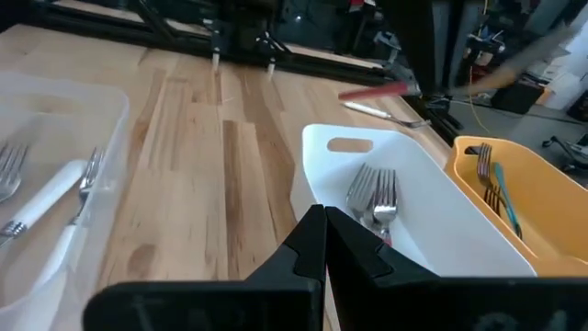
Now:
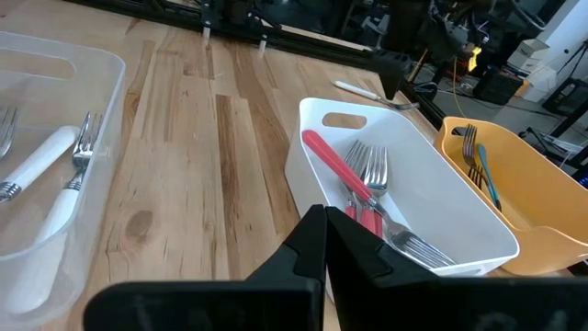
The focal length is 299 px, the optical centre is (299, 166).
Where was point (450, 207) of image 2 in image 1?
[463, 235]
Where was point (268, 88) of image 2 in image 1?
[276, 112]
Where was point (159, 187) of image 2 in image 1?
[162, 218]
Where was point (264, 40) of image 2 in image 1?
[272, 64]
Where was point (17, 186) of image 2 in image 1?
[23, 224]
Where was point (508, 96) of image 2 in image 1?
[529, 104]
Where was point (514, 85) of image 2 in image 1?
[535, 93]
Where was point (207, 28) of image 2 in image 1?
[216, 55]
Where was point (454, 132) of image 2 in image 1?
[468, 151]
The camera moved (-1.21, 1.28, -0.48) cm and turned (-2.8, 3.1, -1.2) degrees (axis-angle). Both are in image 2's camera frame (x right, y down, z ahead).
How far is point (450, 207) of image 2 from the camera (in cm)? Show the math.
Same point in image 1: (463, 235)
Lens distortion: small
Corrected for the turn = (463, 235) rotated by (2.8, -3.1, 1.2) degrees = (440, 221)
Disparity in y = 221 - 207 = 14 px
Pixels from centre = 221 - 166 = 55 px
Depth = (focal length × move down - pixels from centre × move ahead) / disparity = (299 × 1.28 - 55 × (-0.48)) / 14 = (382.72 - (-26.4)) / 14 = 409.12 / 14 = 29.2 cm
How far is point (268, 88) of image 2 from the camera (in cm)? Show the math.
Same point in image 1: (276, 112)
Lens distortion: small
Corrected for the turn = (276, 112) rotated by (2.8, -3.1, 1.2) degrees = (261, 96)
Disparity in y = 96 - 88 = 8 px, too small to triangulate
Depth ≈ 47.2 cm
